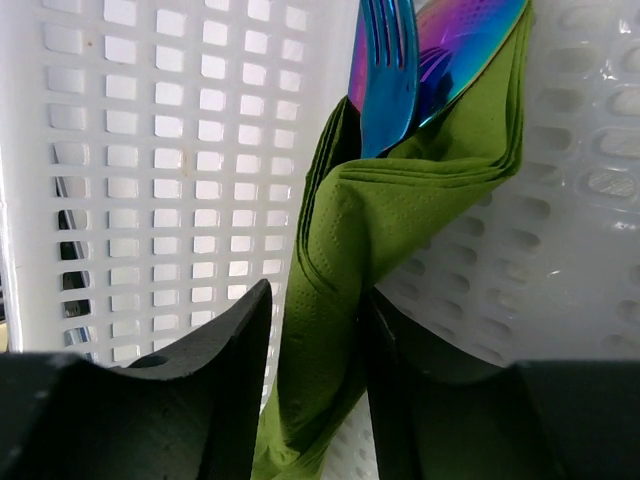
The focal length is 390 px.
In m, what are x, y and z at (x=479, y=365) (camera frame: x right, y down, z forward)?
(0.030, 0.024, 0.073)

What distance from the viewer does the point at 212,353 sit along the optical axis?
7.8 centimetres

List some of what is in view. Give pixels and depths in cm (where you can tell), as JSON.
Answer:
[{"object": "paper napkin", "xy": [370, 251], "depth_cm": 11.5}, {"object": "basket", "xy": [151, 150]}, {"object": "utensils", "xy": [400, 60], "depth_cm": 10.8}]

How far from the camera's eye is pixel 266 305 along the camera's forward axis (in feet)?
0.42

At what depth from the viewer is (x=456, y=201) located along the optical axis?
10.1cm

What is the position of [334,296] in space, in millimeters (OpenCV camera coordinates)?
(4, 17, 115)

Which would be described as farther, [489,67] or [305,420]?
[305,420]

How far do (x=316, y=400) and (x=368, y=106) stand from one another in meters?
0.09

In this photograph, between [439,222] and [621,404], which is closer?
[621,404]

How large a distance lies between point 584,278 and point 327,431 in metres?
0.09

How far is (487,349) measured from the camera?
0.403 ft

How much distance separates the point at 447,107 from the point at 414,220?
0.03 meters

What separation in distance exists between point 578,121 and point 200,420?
10.8cm

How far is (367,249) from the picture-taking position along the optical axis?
0.11 metres

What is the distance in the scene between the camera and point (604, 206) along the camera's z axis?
0.312ft

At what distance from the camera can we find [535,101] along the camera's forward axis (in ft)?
0.34

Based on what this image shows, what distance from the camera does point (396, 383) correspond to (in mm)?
78

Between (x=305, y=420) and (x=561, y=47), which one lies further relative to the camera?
(x=305, y=420)
